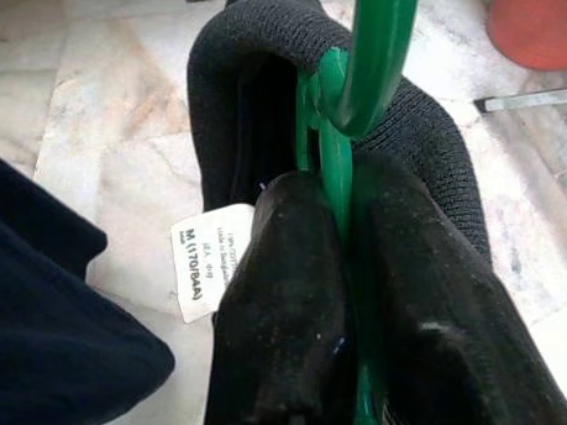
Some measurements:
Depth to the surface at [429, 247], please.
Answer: 6.1 centimeters.
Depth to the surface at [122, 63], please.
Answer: 92.3 centimeters.
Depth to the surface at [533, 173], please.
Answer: 83.8 centimeters.
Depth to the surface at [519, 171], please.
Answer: 83.9 centimeters.
